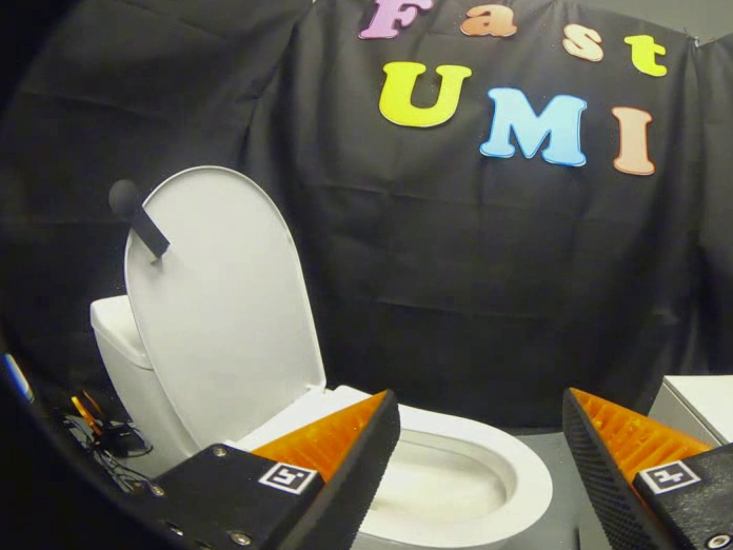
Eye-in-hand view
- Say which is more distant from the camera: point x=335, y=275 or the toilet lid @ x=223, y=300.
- Point x=335, y=275 is further.
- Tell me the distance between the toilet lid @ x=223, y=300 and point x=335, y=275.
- The distance is about 25.4 in.
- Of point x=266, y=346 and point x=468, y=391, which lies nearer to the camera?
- Should be point x=266, y=346.
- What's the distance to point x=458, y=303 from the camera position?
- It's 41.4 in away.
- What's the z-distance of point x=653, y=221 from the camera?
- 33.5 in from the camera.
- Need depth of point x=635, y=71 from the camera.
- That's 32.2 in.
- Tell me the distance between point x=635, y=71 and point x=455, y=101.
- Somewhere around 31.0 in.
